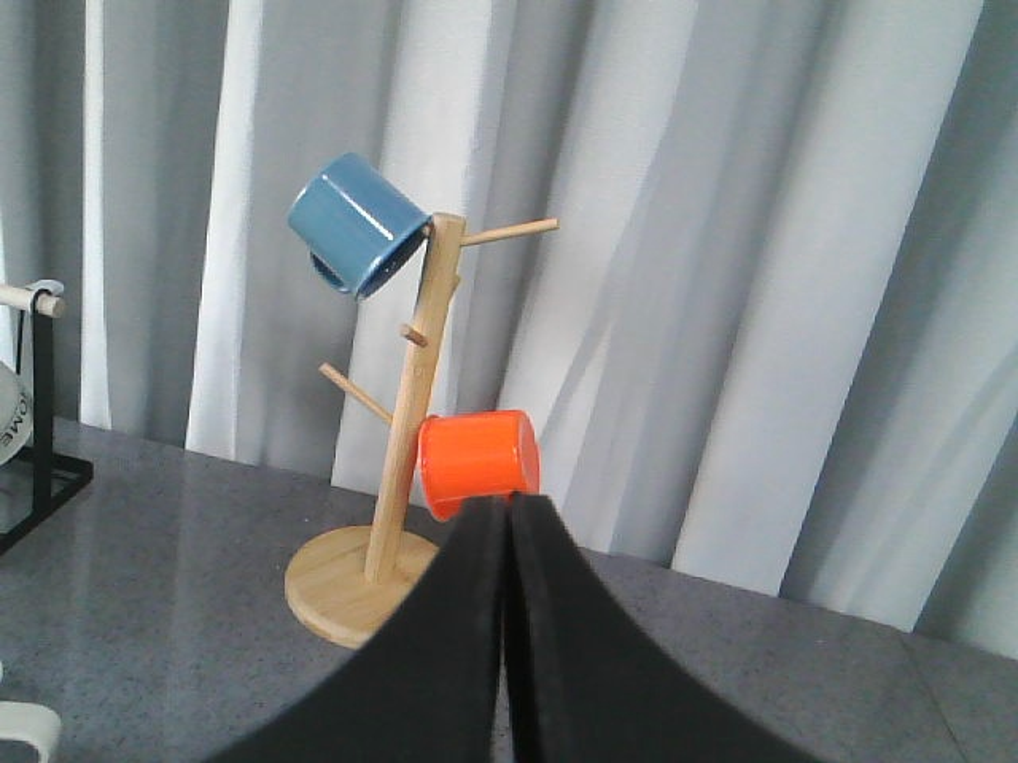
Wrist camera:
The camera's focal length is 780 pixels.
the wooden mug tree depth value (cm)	57.0
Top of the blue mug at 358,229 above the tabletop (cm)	29.9
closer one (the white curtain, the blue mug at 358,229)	blue mug
